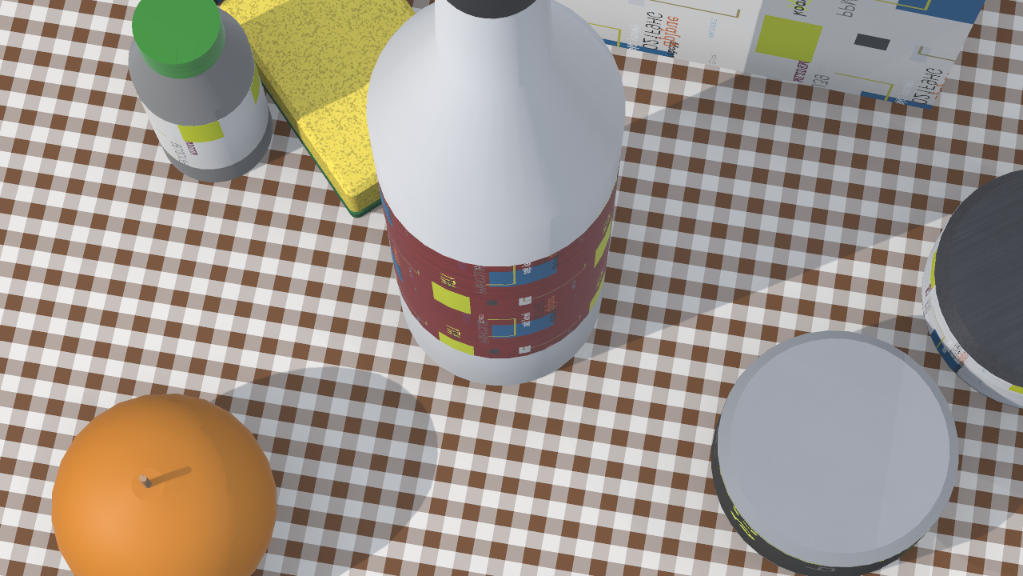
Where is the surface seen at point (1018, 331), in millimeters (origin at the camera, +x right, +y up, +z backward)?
(180, -15, -769)

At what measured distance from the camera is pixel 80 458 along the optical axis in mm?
729

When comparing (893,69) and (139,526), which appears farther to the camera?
(893,69)

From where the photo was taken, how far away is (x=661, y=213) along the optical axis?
2.686ft

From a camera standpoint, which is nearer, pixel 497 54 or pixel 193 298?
pixel 497 54

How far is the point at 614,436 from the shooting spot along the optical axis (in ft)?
2.606

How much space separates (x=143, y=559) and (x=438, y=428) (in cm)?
12.9

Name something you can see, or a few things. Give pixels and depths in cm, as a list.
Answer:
- can [833, 454]: 75.6 cm

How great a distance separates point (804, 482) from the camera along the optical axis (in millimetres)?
753

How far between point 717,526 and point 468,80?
268mm

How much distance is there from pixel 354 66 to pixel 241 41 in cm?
6.0

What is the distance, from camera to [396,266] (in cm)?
73.8

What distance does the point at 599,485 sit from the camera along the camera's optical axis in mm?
789

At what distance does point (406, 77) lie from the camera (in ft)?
1.976

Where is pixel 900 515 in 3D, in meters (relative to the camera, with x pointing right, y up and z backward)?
(0.135, -0.079, -0.750)

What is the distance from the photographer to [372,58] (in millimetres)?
807

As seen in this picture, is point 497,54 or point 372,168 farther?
point 372,168

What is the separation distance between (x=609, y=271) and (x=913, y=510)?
0.478ft
